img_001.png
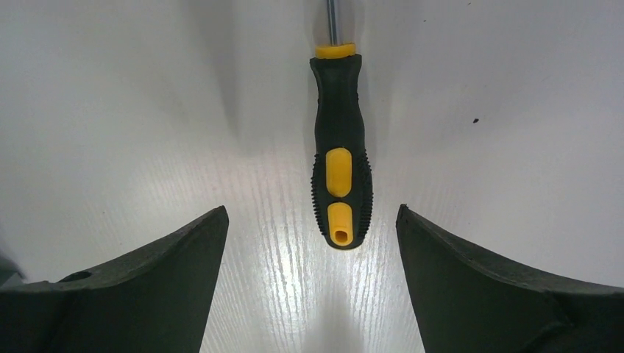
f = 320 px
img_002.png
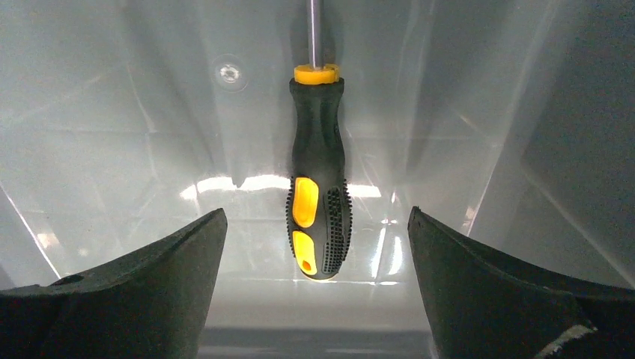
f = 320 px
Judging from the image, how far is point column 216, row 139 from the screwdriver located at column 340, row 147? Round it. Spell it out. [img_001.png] seven centimetres
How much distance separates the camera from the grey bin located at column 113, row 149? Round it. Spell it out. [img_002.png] fifteen centimetres
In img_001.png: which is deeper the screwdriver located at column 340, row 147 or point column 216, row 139 point column 216, row 139
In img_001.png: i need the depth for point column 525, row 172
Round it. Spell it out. seventeen centimetres
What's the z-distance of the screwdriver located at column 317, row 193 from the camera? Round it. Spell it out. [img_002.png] thirteen centimetres
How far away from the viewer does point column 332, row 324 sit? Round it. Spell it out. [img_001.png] twenty-five centimetres
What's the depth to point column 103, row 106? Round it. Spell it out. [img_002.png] fourteen centimetres
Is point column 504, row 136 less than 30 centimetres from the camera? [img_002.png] yes
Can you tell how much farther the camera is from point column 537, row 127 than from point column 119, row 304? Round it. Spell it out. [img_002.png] seven centimetres
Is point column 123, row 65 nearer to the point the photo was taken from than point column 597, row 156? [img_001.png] yes
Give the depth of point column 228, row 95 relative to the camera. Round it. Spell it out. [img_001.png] fifteen centimetres
